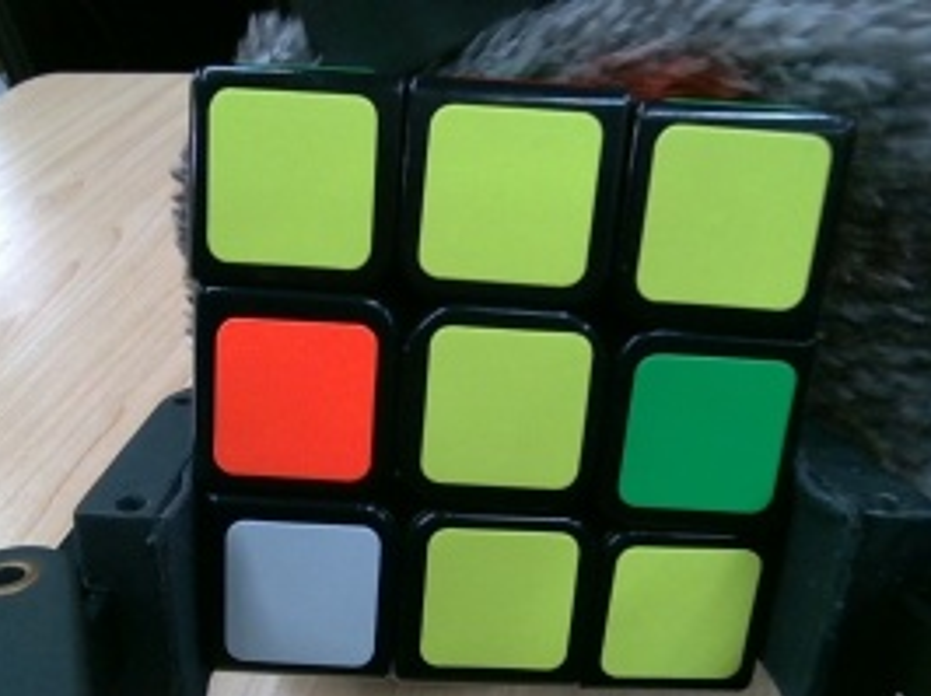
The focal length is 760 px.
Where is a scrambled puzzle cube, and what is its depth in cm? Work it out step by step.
Position in the image: (509, 260)
Edges: (197, 364), (798, 396)
Apparent size = sqrt((798 - 197)^2 + (396 - 364)^2) = 602 px
Actual size: about 6.4 cm
Depth = focal length * actual size / apparent size = 760 * 6.4 / 602 = 8.1 cm
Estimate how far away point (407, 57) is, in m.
0.11
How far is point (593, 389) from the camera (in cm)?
8.0
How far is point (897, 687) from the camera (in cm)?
7.6
